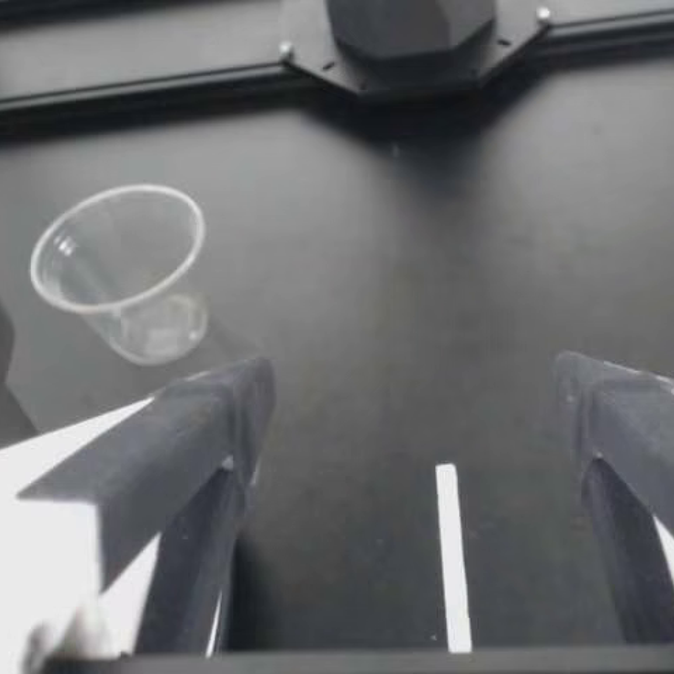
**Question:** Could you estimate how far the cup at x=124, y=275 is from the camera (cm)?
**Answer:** 53.8 centimetres

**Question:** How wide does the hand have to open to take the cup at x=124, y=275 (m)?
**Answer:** 0.080 metres

